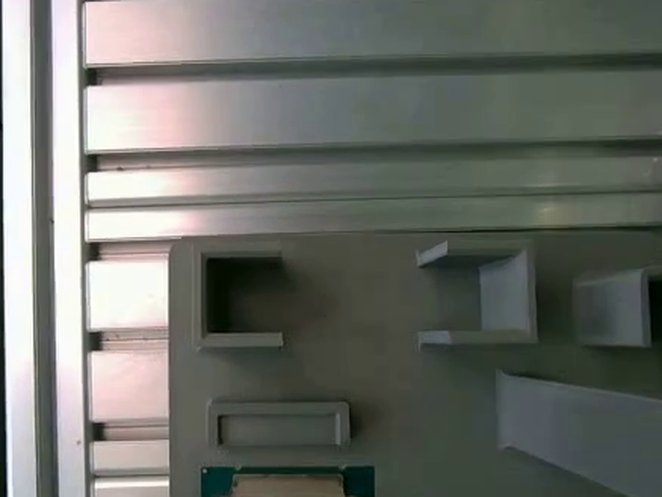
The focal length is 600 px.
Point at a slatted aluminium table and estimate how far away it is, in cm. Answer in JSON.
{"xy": [374, 98], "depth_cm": 27.1}
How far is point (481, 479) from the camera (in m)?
0.256
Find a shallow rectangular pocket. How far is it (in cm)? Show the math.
Pixel: (278, 425)
Edges: (209, 424), (349, 424)
Size in pixels = 349 - 209 = 140 px
True size ≈ 5.7 cm
Distance from the camera = focal length × true size / size in pixels = 600 × 5.7 / 140 = 24.4 cm
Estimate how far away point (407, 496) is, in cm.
25.5
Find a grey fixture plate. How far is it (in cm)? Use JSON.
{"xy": [436, 385], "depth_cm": 25.8}
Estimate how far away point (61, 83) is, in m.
0.271
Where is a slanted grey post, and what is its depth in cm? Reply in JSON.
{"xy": [603, 437], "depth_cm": 18.2}
